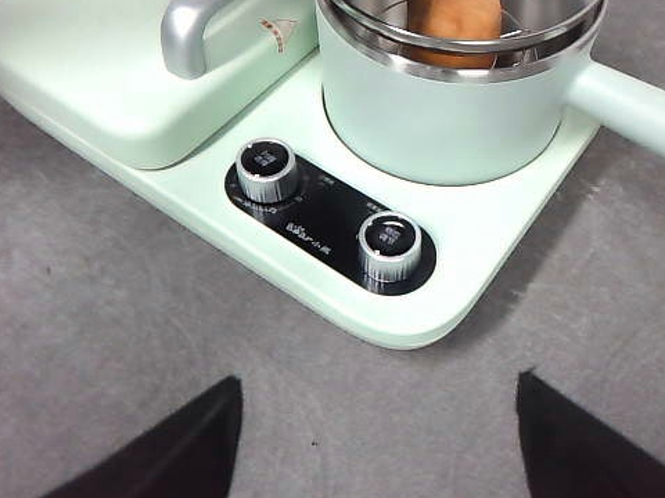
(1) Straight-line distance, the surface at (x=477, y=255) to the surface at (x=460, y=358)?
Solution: about 6.7 centimeters
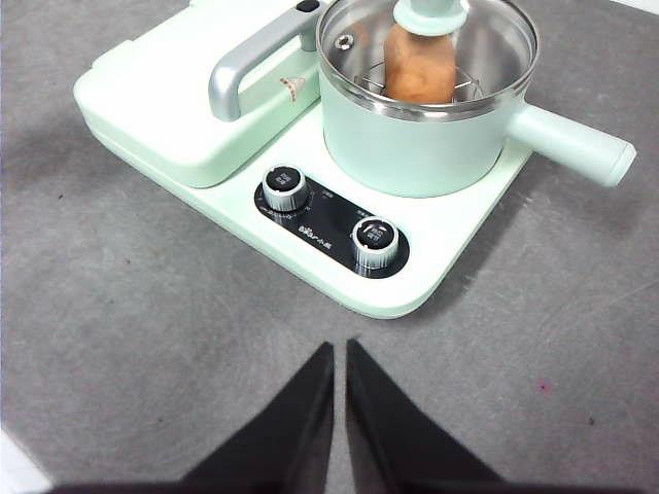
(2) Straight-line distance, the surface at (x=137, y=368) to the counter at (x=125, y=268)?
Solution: about 9.4 centimeters
